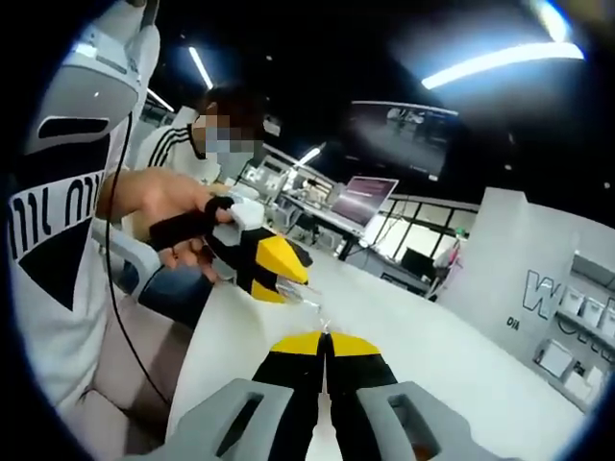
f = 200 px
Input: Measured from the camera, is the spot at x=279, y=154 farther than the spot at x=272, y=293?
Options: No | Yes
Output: Yes
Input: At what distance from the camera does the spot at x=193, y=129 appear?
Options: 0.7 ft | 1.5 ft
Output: 1.5 ft
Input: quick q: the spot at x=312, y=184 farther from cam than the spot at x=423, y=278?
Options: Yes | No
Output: Yes
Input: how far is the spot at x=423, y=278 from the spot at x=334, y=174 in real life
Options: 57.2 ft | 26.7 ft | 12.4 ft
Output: 12.4 ft
